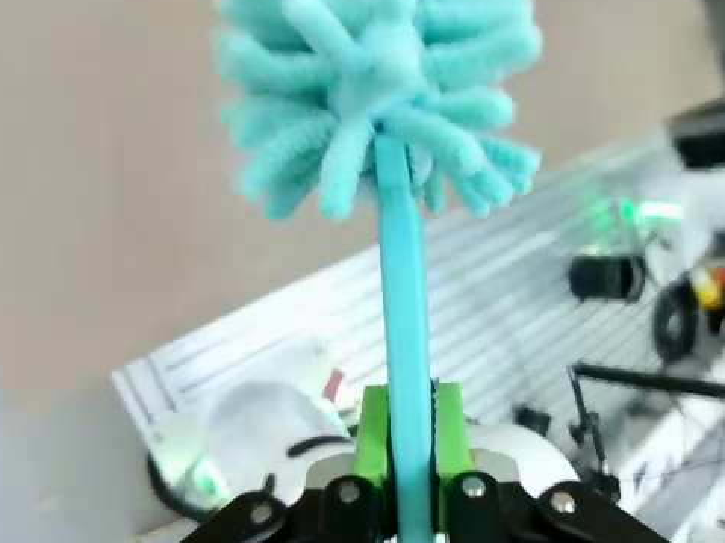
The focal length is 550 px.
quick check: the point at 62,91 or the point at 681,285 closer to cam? point at 62,91
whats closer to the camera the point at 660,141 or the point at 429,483 point at 429,483
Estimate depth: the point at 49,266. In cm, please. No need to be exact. 40
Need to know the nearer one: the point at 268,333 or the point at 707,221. point at 268,333
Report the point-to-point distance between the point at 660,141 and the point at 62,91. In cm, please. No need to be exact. 104
